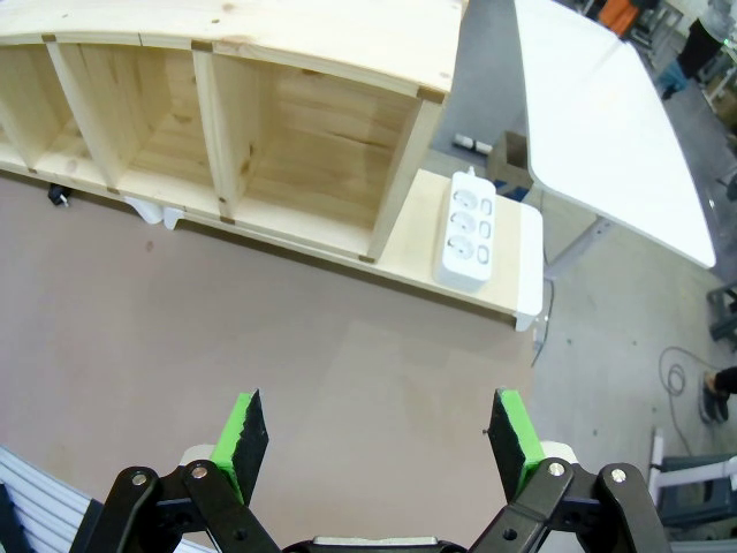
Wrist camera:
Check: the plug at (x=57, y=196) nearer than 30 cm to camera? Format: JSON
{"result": false}
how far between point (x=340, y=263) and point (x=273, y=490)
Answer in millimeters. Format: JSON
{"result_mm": 320}
